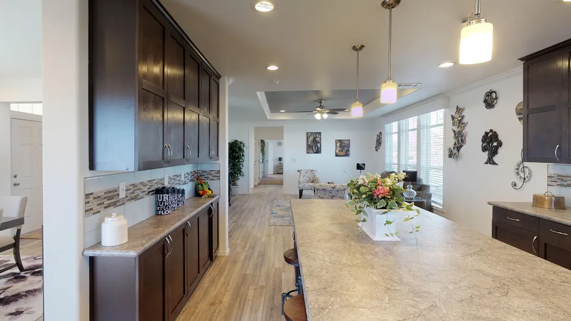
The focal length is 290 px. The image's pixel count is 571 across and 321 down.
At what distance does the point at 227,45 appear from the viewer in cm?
270

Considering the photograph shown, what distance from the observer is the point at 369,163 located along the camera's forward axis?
9633 mm

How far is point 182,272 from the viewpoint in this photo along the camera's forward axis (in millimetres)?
2600

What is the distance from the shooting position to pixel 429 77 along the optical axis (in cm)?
413

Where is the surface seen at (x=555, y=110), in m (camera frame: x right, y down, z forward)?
(2.62, -0.49, 3.06)

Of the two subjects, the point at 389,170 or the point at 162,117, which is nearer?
the point at 162,117

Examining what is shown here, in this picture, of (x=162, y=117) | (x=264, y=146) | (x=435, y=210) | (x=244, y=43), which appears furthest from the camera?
(x=264, y=146)

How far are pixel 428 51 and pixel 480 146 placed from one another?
233 centimetres

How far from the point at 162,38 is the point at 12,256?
156 inches

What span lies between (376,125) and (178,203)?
24.9ft

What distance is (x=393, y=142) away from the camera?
26.7ft

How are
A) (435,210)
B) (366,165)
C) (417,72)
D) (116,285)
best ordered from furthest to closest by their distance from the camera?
(366,165), (435,210), (417,72), (116,285)

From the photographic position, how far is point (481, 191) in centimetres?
459

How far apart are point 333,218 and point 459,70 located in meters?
2.80

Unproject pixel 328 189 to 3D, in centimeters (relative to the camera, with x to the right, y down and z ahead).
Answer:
(101, 70, 729)

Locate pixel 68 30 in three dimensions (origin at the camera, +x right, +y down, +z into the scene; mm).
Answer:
(-1253, -750, 1560)

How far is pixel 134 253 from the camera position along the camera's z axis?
5.53ft

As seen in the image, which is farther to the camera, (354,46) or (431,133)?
(431,133)

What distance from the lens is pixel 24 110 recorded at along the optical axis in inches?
185

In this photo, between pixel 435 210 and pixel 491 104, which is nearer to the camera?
pixel 491 104

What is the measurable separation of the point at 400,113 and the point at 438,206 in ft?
8.57

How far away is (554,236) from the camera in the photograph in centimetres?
278

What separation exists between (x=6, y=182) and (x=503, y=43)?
666cm
